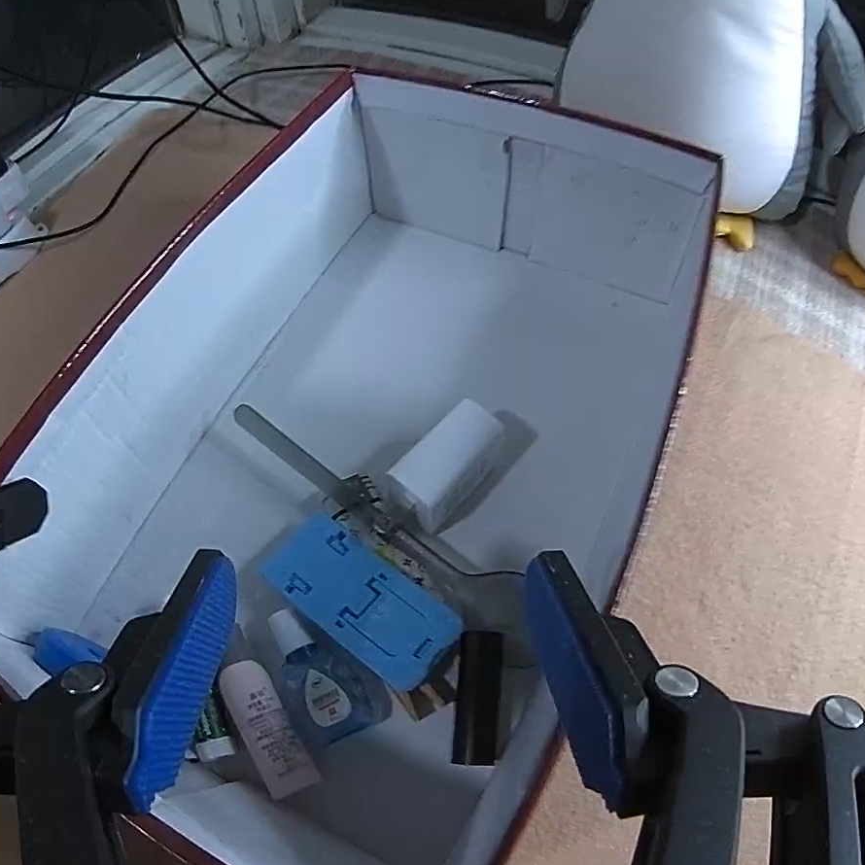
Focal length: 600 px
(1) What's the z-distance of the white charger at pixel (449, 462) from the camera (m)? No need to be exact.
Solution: Close to 0.23 meters.
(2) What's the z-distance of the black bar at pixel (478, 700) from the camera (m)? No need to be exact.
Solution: Close to 0.20 meters.
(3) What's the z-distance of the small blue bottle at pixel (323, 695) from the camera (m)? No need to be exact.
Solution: Close to 0.20 meters.
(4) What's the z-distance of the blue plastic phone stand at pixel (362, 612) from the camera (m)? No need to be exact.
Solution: Close to 0.22 meters.
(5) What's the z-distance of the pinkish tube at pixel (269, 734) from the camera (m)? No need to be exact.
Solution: Close to 0.19 meters.
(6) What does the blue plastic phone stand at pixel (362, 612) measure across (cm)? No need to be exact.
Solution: Somewhere near 4 centimeters.
